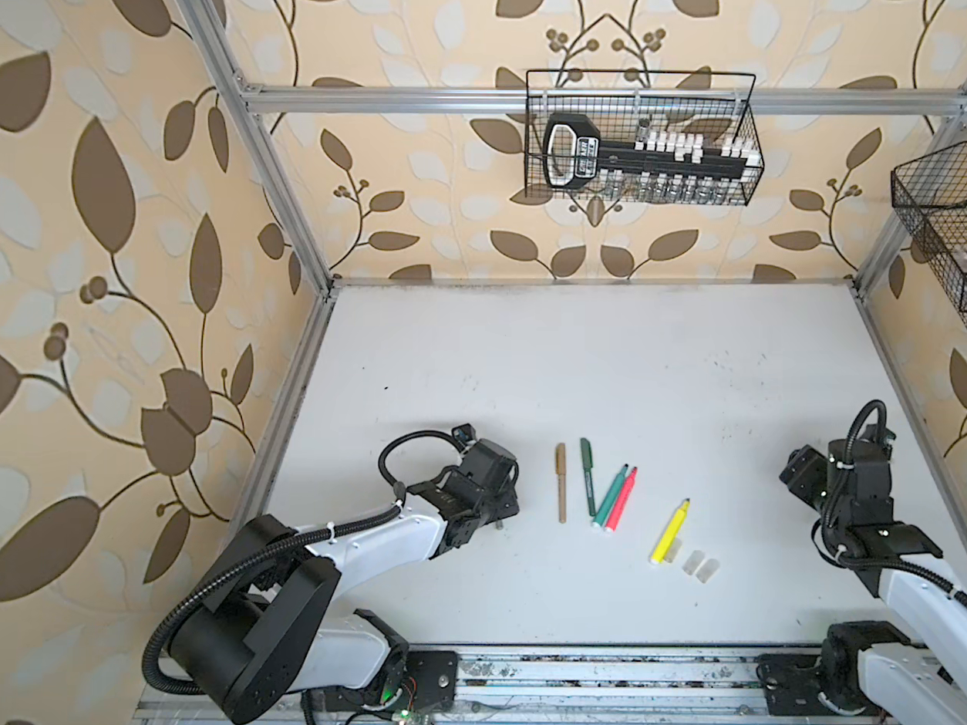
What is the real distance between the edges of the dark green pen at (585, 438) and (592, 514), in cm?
12.8
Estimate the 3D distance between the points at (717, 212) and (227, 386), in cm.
94.6
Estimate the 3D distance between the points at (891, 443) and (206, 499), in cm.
99.6
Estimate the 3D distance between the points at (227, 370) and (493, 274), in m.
0.545
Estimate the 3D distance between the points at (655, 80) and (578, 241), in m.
0.354
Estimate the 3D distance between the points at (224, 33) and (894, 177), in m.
1.048
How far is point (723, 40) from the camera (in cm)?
87.5
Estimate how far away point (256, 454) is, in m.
1.028
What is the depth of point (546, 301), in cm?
123.2
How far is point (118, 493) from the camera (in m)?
0.707
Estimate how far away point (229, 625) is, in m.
0.443
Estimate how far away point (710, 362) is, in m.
1.095
